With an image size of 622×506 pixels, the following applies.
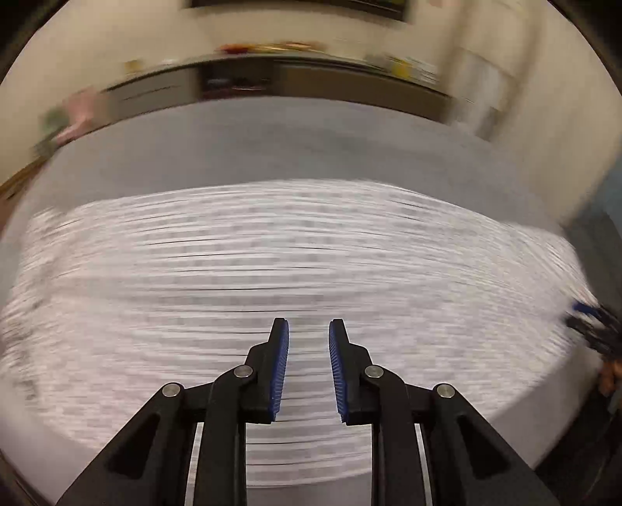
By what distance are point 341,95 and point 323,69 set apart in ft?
0.740

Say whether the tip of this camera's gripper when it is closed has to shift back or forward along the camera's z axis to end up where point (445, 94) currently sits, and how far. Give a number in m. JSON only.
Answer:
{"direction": "forward", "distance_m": 1.069}

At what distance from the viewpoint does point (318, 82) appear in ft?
3.781

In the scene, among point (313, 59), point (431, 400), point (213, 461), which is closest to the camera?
point (213, 461)

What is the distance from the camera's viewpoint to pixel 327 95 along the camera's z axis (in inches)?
48.45

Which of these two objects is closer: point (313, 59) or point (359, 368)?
point (359, 368)

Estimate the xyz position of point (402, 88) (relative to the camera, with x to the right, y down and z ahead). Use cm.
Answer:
(64.7, -119.0, 119.4)

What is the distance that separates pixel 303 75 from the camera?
1104 mm

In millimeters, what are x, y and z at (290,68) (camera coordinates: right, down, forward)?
(-90, -1159, 1053)

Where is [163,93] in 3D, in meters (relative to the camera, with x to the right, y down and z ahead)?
(-0.895, -1.079, 1.010)

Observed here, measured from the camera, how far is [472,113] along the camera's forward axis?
4.147 feet

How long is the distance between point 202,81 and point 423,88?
1490 millimetres

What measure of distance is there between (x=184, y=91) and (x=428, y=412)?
5.568 ft

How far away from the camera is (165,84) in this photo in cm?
96.3

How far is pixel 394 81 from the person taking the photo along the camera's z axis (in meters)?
1.150

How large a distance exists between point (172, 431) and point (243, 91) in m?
1.666

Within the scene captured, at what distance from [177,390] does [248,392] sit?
0.026m

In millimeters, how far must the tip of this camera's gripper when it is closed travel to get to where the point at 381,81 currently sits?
1666

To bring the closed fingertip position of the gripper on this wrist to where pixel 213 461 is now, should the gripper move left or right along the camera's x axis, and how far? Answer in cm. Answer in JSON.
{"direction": "left", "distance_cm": 2.3}

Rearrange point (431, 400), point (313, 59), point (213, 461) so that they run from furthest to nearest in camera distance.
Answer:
point (313, 59)
point (431, 400)
point (213, 461)

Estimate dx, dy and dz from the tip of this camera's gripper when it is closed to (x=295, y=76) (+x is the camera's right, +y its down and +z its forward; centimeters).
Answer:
(-6.3, -116.2, 97.5)

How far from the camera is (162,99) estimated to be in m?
1.038

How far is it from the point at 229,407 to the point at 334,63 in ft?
5.430

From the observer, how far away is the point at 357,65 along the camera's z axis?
109.3cm

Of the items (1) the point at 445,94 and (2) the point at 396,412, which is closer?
(2) the point at 396,412

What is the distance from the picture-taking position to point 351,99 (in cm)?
126.9
